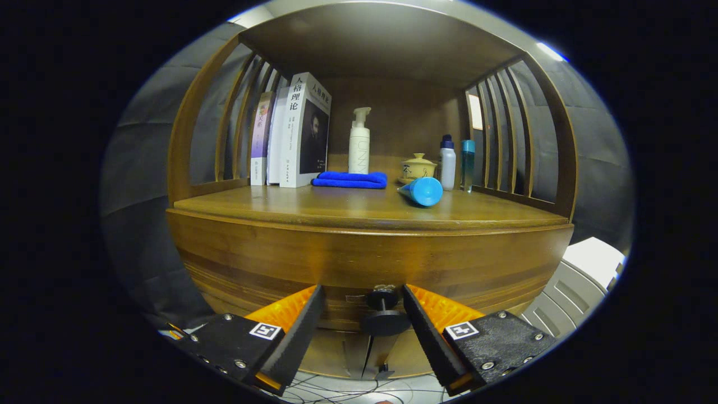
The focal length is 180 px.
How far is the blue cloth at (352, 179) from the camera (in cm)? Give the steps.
Actual size ≈ 13.3 cm
Endpoints: (313, 179), (387, 180)
Size in pixels = √((387 − 313)² + (180 − 179)²) = 74 px
Depth = focal length × actual size / size in pixels = 180 × 13.3 / 74 = 32.4 cm
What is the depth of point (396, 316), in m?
0.10
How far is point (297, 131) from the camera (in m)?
0.27
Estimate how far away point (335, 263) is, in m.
0.13
